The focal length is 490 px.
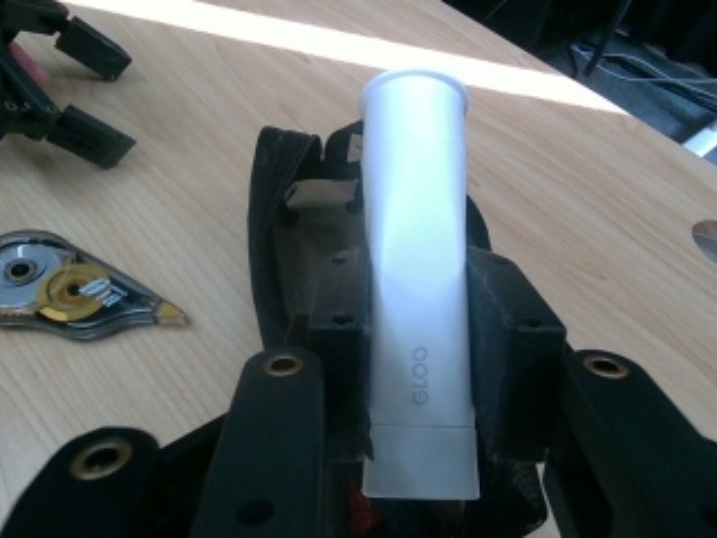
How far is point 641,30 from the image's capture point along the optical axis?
187.5 cm

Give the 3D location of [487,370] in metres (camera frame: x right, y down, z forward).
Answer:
(0.023, 0.018, 0.086)

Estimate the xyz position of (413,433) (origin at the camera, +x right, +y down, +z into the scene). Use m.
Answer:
(0.010, 0.031, 0.092)

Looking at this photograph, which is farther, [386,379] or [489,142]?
[489,142]

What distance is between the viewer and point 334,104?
0.364 metres

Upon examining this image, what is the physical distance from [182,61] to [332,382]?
364 millimetres

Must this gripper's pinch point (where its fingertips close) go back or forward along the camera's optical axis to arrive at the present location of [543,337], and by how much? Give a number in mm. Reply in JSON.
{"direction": "back", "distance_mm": 37}

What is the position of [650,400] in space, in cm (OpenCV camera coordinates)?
(3.9, 1.8, 6.4)

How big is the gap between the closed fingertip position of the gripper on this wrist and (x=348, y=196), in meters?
0.192

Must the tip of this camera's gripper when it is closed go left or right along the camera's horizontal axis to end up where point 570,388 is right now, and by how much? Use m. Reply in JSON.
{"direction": "right", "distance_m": 0.020}

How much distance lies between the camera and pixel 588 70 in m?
1.641

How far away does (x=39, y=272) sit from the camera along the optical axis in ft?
0.739

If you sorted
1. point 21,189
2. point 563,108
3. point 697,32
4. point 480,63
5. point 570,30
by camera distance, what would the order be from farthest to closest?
1. point 697,32
2. point 570,30
3. point 480,63
4. point 563,108
5. point 21,189

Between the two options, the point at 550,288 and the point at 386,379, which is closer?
the point at 386,379

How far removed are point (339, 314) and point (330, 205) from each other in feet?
0.710

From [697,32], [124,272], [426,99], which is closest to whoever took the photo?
[426,99]

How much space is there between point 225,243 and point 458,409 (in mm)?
203

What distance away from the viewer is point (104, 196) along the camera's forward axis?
0.278 metres

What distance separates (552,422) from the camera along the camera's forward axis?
7.8cm

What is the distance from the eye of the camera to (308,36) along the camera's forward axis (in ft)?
1.374

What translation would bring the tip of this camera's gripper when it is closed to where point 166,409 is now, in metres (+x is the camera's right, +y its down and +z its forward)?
(-0.093, 0.052, 0.097)

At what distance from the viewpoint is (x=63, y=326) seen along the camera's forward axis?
0.704 ft

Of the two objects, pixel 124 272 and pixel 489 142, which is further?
pixel 489 142

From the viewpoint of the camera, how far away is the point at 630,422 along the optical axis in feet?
0.197

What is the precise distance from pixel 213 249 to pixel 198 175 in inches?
2.38

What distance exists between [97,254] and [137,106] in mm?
130

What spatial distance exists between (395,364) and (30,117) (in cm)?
24.2
